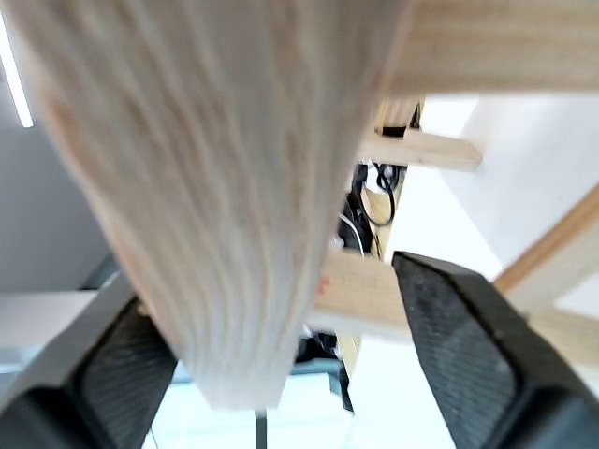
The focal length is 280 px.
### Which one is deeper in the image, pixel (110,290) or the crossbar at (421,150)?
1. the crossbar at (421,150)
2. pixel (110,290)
1

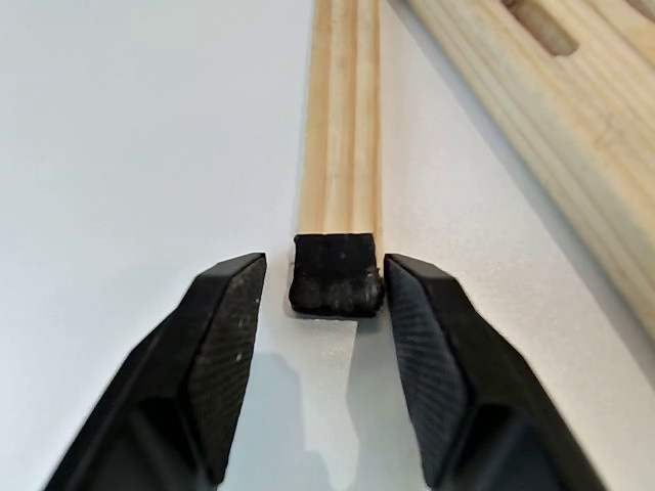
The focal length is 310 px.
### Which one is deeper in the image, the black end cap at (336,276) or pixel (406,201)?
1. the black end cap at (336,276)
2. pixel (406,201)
2

